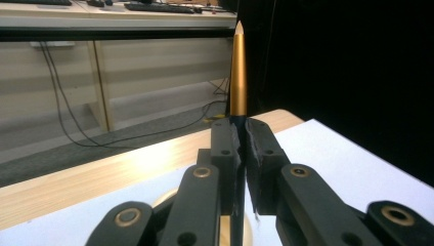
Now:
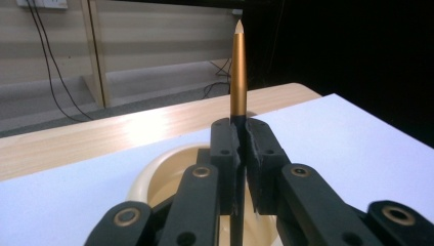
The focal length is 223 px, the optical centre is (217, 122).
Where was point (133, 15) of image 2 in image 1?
[134, 46]
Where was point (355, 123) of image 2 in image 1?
[331, 146]
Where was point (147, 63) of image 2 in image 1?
[148, 87]
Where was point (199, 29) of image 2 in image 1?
[195, 53]
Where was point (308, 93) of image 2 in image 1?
[292, 119]
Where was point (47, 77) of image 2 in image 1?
[56, 106]
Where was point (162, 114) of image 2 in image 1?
[163, 148]
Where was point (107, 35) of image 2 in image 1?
[111, 65]
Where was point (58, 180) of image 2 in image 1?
[84, 213]
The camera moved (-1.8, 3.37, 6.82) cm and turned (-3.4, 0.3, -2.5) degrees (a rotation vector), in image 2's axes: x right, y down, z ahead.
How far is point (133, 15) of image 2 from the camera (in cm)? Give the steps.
In image 1: (134, 46)
Lens distortion: small
Corrected for the turn = (134, 46) rotated by (3.4, -0.3, 2.5) degrees = (135, 27)
Disparity in y = 27 - 15 = 12 px
Pixels from centre = 27 - 122 = -95 px
Depth = (focal length · move down - pixels from centre · move ahead) / disparity = (223 · 3.37 - (-95) · 6.82) / 12 = (751.51 - (-647.9)) / 12 = 1399.41 / 12 = 116.6 cm
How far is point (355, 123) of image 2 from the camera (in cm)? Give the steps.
In image 1: (331, 146)
Lens distortion: small
Corrected for the turn = (331, 146) rotated by (3.4, -0.3, 2.5) degrees = (328, 138)
Disparity in x = 328 - 355 = -27 px
Pixels from centre = 328 - 217 = 111 px
Depth = (focal length · move right - pixels from centre · move ahead) / disparity = (223 · (-1.8) - 111 · 6.82) / (-27) = (-401.4 - 757.02) / (-27) = -1158.42 / (-27) = 42.9 cm
